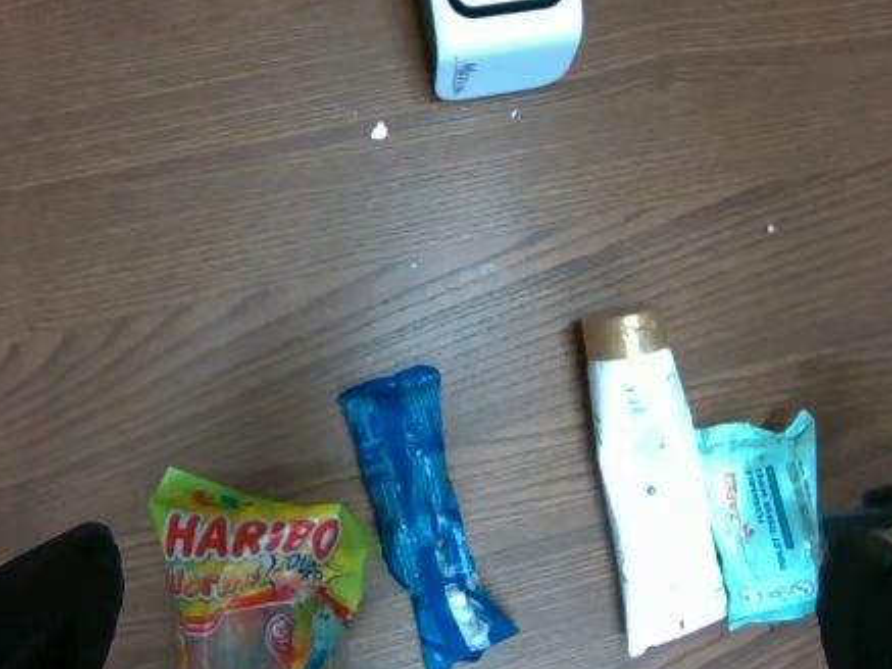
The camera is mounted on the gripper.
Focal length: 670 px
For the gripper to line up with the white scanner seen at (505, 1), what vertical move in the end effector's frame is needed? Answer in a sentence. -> It's 7.4 cm up.
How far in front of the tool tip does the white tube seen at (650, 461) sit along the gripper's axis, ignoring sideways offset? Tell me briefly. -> The white tube seen at (650, 461): 25.2 cm.
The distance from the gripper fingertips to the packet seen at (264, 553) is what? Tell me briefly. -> Something like 29.6 cm.
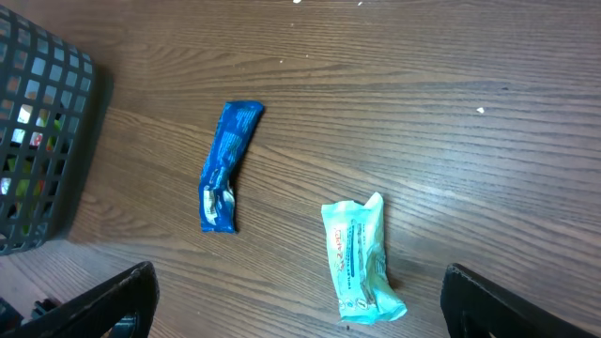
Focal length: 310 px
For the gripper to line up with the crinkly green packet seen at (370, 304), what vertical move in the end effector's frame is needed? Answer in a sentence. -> It's 16.2 cm down.
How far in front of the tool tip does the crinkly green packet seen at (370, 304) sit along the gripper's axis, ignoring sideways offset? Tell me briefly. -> The crinkly green packet seen at (370, 304): 13.3 cm.
